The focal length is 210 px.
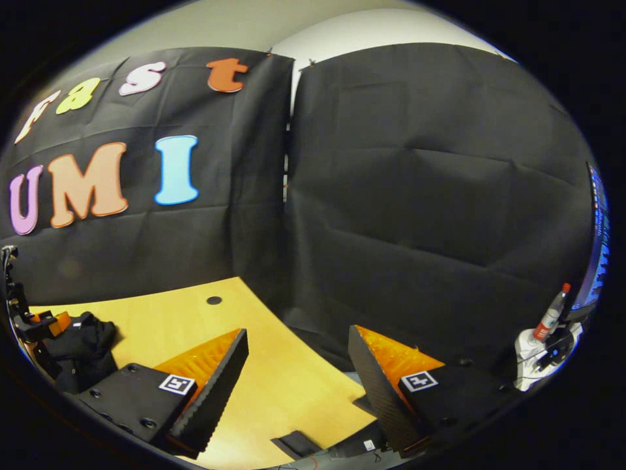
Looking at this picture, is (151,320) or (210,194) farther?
(210,194)

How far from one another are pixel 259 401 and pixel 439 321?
653 millimetres

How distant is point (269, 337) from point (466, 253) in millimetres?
636

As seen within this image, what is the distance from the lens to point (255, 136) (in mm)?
869

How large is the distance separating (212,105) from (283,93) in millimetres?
383

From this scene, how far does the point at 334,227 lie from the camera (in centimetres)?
89.8

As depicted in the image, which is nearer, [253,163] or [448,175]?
[448,175]

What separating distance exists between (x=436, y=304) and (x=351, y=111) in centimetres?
88.3

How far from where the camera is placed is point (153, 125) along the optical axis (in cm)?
56.1

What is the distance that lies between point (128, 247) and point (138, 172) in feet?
1.062

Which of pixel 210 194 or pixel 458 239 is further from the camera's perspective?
pixel 210 194

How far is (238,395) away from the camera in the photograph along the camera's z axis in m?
0.269

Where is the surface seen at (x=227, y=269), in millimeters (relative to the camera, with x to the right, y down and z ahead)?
(-378, 171, 896)

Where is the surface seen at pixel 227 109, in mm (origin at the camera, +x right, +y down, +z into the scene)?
(-354, -648, 757)

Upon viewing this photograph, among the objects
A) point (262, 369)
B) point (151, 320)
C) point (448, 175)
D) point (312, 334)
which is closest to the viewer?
point (262, 369)

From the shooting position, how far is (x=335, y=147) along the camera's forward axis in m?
0.826

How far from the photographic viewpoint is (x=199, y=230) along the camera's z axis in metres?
0.784

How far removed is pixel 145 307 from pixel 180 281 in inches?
9.46

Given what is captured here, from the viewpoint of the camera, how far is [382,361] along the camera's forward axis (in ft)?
0.290

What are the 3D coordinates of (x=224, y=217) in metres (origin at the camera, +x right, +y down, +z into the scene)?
(-0.369, -0.093, 0.854)

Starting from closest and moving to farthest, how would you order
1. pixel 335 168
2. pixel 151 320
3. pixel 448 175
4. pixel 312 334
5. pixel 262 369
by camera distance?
pixel 262 369 → pixel 151 320 → pixel 448 175 → pixel 335 168 → pixel 312 334

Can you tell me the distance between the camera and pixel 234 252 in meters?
0.910

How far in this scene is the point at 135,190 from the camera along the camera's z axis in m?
0.575
